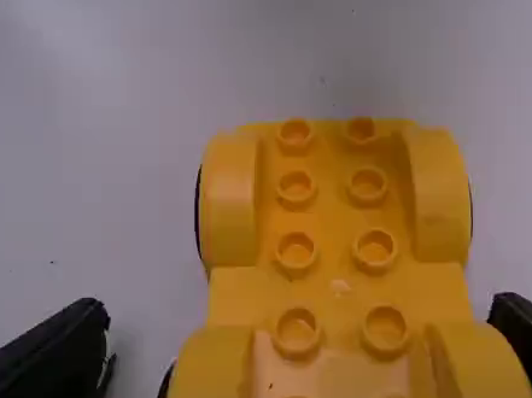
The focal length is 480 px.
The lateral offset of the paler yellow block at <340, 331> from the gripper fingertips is 8 millimetres to the right.
